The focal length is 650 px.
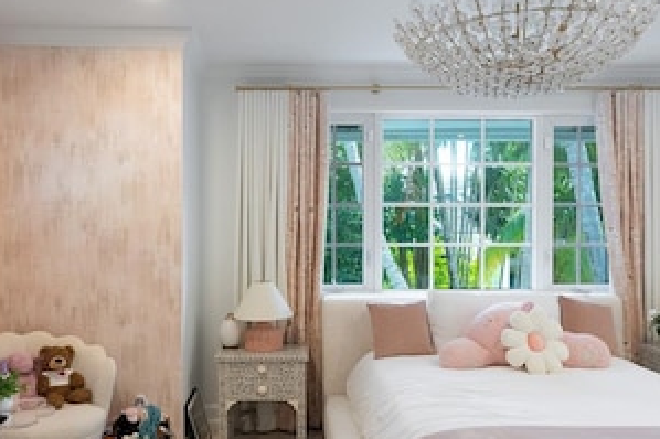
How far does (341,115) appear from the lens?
454 cm

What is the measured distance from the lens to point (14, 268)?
348 cm

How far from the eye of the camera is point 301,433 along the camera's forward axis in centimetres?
384

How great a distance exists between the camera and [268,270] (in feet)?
14.0

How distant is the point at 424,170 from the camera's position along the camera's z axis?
4.59 metres

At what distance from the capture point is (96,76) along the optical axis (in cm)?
358

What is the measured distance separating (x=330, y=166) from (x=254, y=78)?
2.50 ft

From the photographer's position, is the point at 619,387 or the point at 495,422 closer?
the point at 495,422

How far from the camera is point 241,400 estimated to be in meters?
3.81

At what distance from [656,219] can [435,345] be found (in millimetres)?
1787

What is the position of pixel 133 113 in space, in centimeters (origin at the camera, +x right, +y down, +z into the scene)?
(-107, -56, 358)

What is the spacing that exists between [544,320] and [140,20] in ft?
8.69

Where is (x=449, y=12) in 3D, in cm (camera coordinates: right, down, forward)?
(40, -69, 233)

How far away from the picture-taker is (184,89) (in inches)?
145

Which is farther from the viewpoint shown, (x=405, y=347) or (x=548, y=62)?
(x=405, y=347)

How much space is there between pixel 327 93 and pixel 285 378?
74.4 inches

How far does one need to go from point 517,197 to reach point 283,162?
1.63 meters

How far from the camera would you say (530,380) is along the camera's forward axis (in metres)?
3.12

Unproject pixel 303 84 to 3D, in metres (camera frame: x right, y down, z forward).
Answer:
(-0.18, -0.87, 4.45)

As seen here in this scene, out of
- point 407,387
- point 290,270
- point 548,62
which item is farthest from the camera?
point 290,270

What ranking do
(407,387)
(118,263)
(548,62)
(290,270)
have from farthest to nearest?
(290,270) > (118,263) > (407,387) > (548,62)

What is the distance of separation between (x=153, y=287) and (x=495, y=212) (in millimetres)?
2394

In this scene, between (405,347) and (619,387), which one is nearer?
(619,387)
